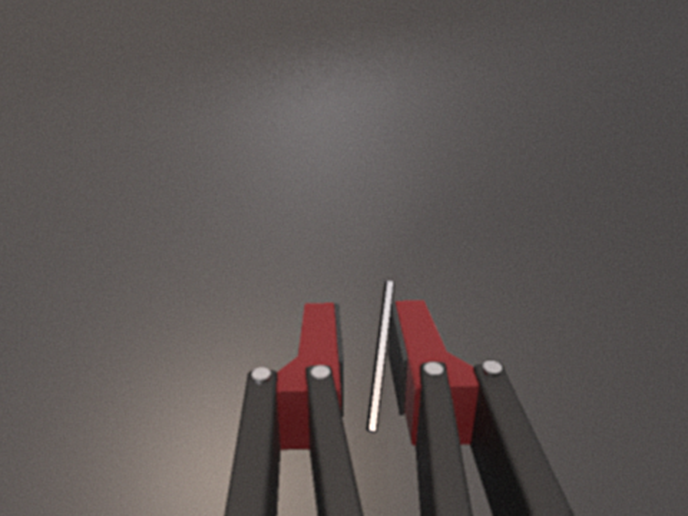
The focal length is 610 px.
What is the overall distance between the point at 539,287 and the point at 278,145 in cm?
12.1

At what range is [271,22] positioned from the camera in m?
0.28

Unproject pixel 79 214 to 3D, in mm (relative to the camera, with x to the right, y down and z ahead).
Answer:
(-98, -16, 221)

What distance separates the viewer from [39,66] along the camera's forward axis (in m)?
0.24

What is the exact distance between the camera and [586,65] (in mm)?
308

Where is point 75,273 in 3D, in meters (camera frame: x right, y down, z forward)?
(-0.095, 0.005, 0.212)

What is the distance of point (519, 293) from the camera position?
0.25 m

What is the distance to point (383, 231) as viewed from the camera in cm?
24.5

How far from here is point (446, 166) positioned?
0.867ft

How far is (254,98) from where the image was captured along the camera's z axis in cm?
25.9

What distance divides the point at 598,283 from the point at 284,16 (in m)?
0.18

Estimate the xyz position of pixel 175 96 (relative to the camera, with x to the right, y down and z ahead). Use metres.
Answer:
(-0.071, -0.068, 0.251)

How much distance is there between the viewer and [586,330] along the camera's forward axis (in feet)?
0.81

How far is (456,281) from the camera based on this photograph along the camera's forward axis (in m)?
0.24
